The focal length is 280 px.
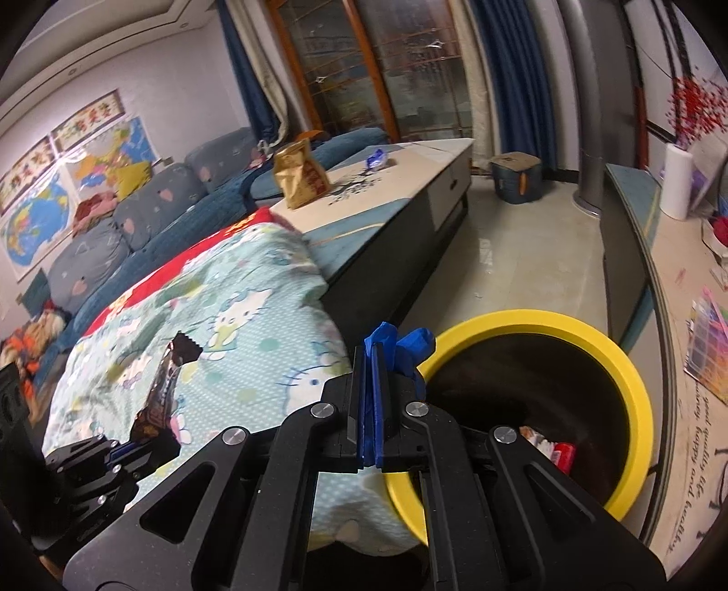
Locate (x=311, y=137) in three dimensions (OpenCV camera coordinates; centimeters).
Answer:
(-46.1, -135.1, 219.7)

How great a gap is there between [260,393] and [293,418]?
186 mm

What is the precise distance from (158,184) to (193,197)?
410 mm

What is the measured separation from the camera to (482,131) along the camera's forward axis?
4.910 ft

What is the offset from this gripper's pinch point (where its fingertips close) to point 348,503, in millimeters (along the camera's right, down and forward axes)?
(-12, 116, 28)

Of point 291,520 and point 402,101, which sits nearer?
point 291,520

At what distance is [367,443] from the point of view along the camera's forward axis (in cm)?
7.2

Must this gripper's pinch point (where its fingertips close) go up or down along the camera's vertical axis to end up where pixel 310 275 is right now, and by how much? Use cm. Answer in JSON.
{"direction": "up", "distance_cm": 5.8}

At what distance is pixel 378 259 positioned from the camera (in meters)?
0.77

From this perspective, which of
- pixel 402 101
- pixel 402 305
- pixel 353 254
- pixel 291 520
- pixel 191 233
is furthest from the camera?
pixel 402 101

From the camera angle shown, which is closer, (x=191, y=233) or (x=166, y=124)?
(x=191, y=233)

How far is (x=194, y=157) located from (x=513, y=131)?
2879mm

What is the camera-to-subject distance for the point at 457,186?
1231 millimetres

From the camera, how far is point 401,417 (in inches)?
2.98

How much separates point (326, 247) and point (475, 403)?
531 millimetres

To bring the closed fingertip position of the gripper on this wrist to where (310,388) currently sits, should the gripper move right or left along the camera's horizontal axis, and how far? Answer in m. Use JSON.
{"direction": "left", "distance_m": 0.047}

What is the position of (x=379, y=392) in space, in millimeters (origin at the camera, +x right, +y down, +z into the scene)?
(5, 33, 87)

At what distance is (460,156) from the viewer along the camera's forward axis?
1.16m

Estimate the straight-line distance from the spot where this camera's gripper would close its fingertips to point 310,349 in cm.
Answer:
15.5

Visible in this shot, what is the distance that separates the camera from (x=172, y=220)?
2.13 m

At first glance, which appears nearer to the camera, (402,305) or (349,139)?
(402,305)

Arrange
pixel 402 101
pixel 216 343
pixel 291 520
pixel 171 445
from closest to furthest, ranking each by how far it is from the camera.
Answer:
pixel 291 520
pixel 171 445
pixel 216 343
pixel 402 101

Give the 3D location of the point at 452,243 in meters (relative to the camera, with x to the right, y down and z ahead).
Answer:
(0.433, -0.222, 1.309)

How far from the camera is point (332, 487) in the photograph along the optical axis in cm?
16.2

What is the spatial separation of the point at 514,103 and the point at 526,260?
41.46 inches

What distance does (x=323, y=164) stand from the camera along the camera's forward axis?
1.67 metres

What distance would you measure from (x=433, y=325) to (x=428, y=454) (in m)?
0.95
